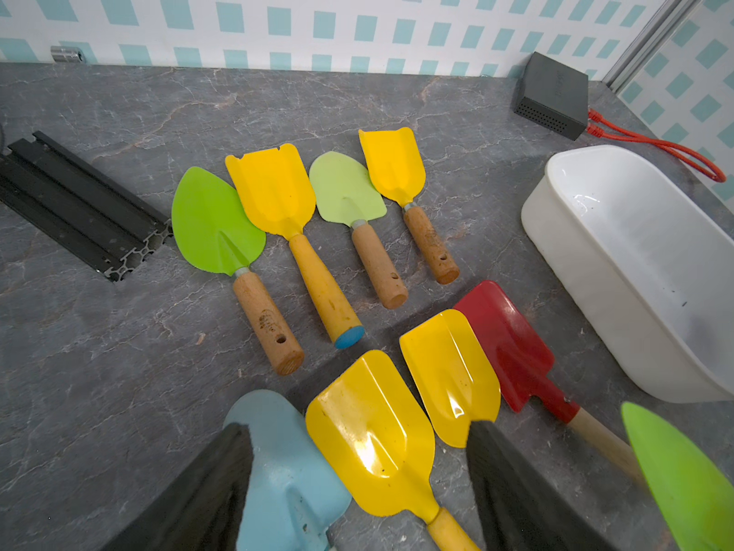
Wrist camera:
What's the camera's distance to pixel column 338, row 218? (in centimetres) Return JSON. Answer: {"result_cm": 30.2}
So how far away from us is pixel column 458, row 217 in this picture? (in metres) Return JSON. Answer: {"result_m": 0.347}
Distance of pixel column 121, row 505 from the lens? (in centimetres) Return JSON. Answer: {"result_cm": 17.8}
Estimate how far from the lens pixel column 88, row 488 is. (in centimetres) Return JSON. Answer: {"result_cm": 17.7}
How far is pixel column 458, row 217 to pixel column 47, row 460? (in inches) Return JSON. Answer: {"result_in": 14.7}
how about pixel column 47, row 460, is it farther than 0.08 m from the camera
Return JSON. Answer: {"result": true}
